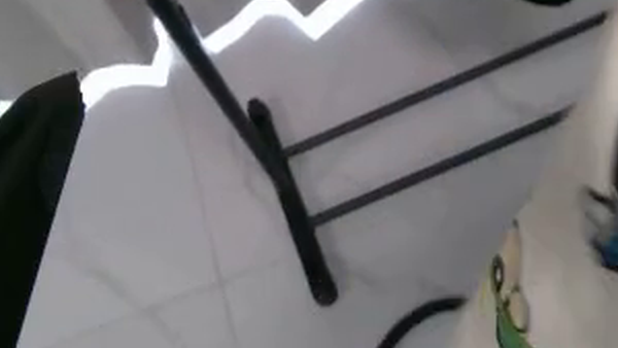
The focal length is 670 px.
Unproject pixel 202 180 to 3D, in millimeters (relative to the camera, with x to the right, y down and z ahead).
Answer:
(-195, 10, 1220)

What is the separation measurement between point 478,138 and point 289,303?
41.8cm

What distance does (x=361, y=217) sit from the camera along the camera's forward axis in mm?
1134

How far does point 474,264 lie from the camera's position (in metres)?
1.061

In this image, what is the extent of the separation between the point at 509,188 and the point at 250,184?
439mm

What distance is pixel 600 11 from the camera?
3.897ft

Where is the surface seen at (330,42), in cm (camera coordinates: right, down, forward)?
(3.9, -25.6, 128.2)

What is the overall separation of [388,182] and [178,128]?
1.369 feet

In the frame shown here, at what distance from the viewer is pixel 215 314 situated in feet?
3.649

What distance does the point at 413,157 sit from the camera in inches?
45.57

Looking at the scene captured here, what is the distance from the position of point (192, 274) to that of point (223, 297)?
7.0 cm

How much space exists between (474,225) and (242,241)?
1.262 feet

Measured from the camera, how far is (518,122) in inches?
44.95

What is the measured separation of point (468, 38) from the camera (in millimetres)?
1229

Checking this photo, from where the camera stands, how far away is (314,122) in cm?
122.1

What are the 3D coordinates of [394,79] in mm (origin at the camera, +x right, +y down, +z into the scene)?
(153, -174, 1223)

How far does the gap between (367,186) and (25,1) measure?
66.1 centimetres

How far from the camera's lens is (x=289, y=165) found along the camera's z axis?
3.939ft
